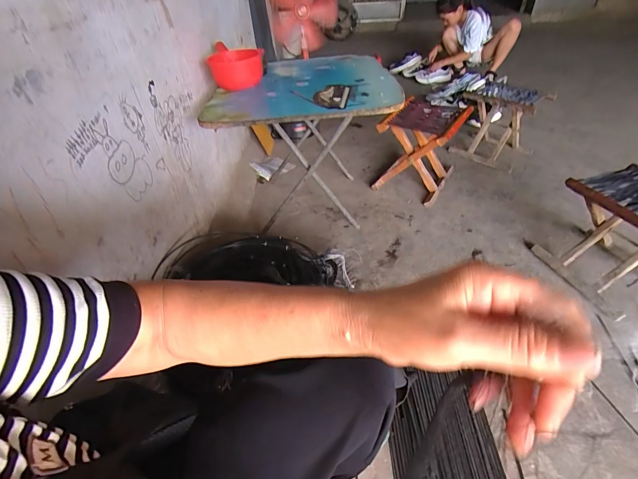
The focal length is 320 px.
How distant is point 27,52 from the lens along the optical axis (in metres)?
0.47

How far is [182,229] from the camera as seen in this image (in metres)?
0.90

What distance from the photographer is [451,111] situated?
1273mm

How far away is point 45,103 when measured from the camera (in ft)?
1.59

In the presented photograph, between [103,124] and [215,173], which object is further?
[215,173]

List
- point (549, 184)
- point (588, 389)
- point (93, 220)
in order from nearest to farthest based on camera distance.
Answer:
point (93, 220) → point (588, 389) → point (549, 184)

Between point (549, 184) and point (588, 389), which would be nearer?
point (588, 389)

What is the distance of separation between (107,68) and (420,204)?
1.08 metres

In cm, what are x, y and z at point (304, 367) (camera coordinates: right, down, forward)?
(-1.6, 13.9, 35.0)

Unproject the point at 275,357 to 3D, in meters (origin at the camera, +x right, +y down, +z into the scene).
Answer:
(-0.037, 0.100, 0.274)

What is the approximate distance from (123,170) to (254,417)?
556 millimetres

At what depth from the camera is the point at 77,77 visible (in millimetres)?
554

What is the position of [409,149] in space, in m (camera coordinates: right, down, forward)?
(0.366, -0.364, 1.301)

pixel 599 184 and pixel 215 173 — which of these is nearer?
pixel 599 184

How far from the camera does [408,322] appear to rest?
0.18m

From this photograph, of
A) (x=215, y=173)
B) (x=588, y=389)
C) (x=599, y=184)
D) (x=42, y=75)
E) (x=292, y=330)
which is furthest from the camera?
(x=215, y=173)

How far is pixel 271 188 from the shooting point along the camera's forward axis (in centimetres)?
144.2

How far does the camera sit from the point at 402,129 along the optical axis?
1.22 meters

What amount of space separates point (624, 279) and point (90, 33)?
139.8 cm

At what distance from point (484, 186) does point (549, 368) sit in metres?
1.38

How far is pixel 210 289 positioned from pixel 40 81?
0.47 m

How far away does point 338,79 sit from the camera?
102.2 cm

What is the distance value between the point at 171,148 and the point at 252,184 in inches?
23.94
